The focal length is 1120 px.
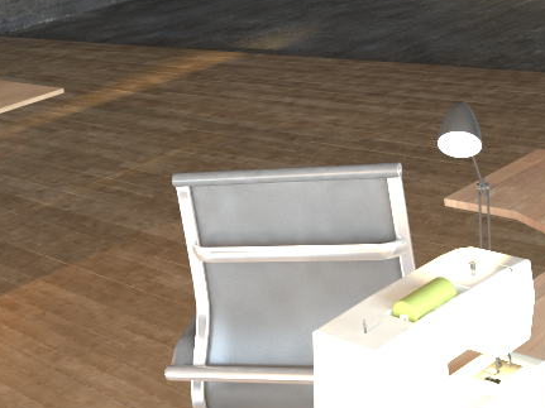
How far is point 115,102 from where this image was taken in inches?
291

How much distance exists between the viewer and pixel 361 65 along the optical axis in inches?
289

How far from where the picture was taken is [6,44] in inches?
413

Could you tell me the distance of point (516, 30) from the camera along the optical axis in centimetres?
796

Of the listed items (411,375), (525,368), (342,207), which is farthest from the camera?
(342,207)

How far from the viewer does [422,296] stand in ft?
4.87

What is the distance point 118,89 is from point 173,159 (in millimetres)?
2044

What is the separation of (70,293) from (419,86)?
2915 millimetres

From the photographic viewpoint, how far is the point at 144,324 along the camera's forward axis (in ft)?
13.3

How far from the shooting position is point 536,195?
256cm

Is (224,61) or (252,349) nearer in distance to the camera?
(252,349)

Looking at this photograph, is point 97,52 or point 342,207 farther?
point 97,52

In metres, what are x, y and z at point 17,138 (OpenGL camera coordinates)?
(-1.58, 0.39, -6.89)

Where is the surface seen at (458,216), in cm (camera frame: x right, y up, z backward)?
(73, -4, -456)

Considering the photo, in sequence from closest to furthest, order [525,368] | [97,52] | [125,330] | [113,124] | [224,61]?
[525,368] < [125,330] < [113,124] < [224,61] < [97,52]

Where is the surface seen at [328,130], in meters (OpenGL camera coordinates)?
(0.30, 0.39, -6.00)

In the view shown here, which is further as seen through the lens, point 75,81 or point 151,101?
point 75,81

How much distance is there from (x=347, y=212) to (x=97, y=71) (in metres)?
6.68

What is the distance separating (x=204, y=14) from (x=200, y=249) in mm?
8910

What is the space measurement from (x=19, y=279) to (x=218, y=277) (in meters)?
2.57

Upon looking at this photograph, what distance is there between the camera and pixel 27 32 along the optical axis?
456 inches

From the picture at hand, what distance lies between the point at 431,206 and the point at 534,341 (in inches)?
110

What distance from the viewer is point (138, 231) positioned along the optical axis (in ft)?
16.2
